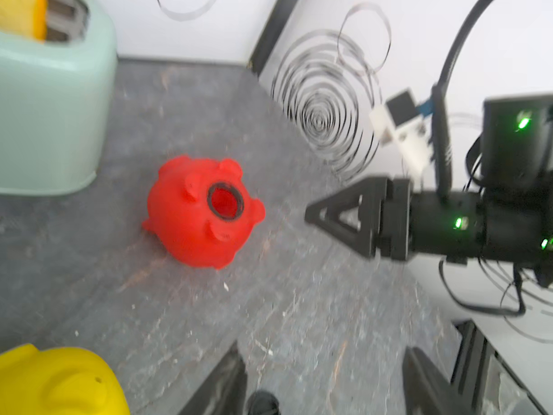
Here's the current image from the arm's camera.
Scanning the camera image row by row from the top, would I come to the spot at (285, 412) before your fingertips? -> No.
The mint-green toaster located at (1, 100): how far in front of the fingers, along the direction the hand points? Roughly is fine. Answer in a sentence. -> In the pointing direction, the distance still to close between the jaws and the mint-green toaster located at (1, 100) is 17cm.
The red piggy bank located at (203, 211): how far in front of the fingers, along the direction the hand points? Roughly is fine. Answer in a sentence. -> In the pointing direction, the distance still to close between the jaws and the red piggy bank located at (203, 211) is 20cm.
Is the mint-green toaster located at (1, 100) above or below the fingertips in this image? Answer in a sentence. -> The mint-green toaster located at (1, 100) appears above the fingertips in the image.
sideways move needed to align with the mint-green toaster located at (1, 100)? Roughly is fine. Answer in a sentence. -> The arm's lateral step to align the jaws with the mint-green toaster located at (1, 100) is 24cm left.
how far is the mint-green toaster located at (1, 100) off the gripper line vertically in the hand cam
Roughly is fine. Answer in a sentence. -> According to the wrist camera, the mint-green toaster located at (1, 100) sits relative to the claw's center line at 4cm up.
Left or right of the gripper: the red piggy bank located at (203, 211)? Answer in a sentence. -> For alignment with the red piggy bank located at (203, 211), the direction of travel is left.
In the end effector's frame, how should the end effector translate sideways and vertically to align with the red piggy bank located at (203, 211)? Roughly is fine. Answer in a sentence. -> The sideways and vertical offset from the gripper's axis to the red piggy bank located at (203, 211) is 12cm left and 7cm down.
